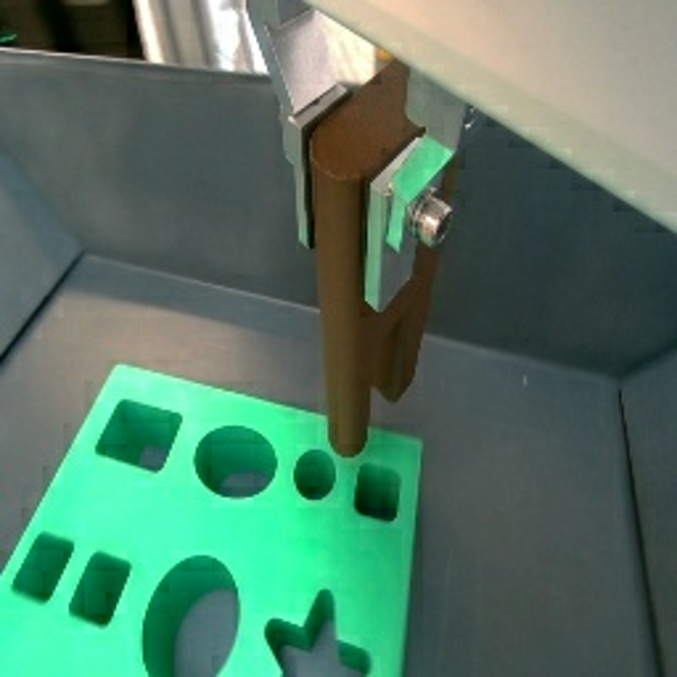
Is point (612, 487) nearer than 200 mm to the camera or not? Answer in JSON.
Answer: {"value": false}
Is distance camera to point (313, 606) smaller than 500 mm? Answer in JSON.
Answer: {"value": true}
At what distance from the camera does point (630, 604) appear? (Unit: millimetres) Answer in JSON.
Answer: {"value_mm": 258}
How far away from the viewer does point (651, 501) sit? (Unit: millimetres) Answer in JSON.
Answer: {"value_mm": 274}
Give me the range from the camera to point (255, 527). (Unit: millimetres) Answer in JSON.
Answer: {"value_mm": 243}
What distance is there between point (612, 487) and point (313, 606)? (Unit: millimetres) Answer in JSON.
Answer: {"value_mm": 226}
What is the depth value of point (612, 368)? (Unit: millimetres) Answer in JSON.
Answer: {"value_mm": 334}
Could you work out the distance between point (567, 231) and point (630, 604)? (Unit: millimetres) Answer in JSON.
Answer: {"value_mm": 189}
